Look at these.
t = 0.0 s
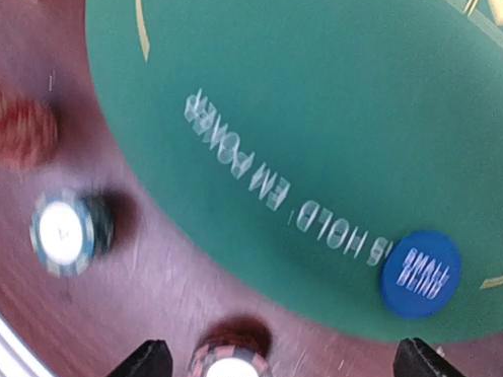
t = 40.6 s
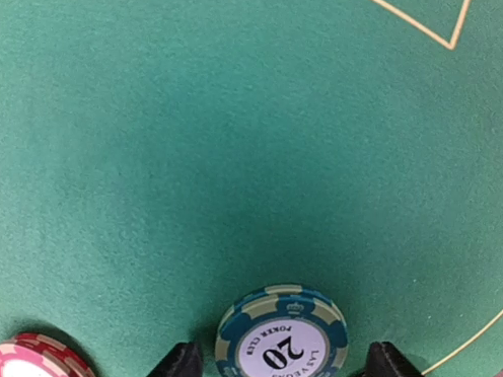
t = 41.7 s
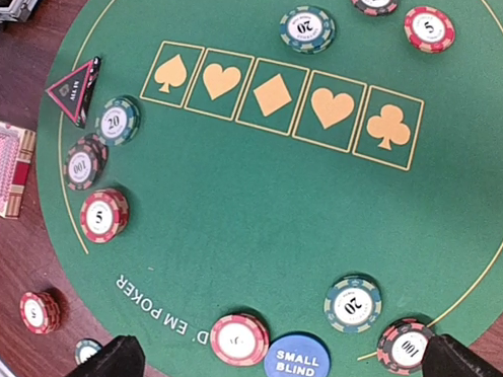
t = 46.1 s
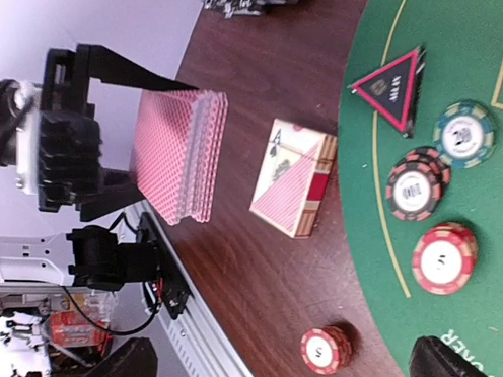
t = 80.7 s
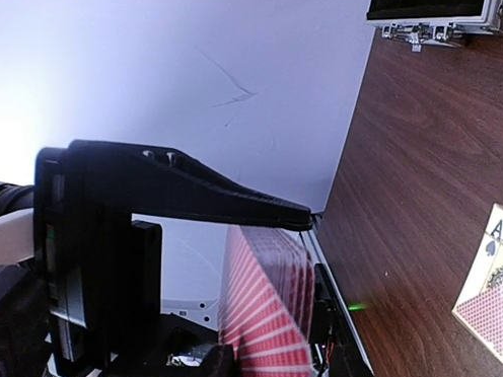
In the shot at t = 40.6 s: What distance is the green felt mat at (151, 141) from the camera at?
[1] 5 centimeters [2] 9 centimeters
2
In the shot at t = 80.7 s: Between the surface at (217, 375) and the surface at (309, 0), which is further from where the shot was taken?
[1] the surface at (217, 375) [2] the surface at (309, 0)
2
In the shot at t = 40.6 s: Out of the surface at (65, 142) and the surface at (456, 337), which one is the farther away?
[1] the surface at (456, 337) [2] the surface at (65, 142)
1
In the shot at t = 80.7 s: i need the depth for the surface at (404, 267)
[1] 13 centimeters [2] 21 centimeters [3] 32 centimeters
3
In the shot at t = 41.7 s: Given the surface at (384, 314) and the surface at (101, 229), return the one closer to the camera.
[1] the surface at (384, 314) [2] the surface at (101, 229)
1
